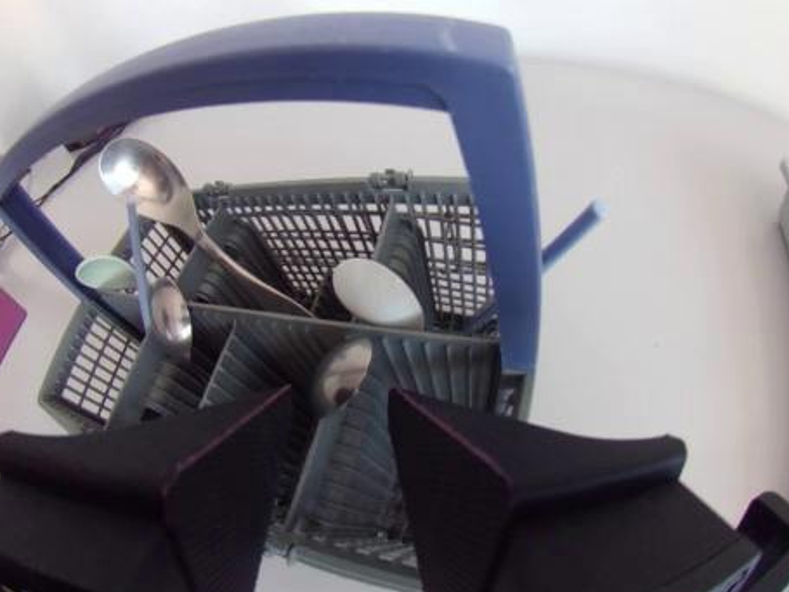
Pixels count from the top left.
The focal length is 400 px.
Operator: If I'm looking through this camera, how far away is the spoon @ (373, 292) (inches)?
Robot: Roughly 5.0 inches.
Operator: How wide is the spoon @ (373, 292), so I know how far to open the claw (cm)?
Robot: Close to 1.8 centimetres.
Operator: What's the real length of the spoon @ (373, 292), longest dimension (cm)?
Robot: It measures roughly 3.0 centimetres.
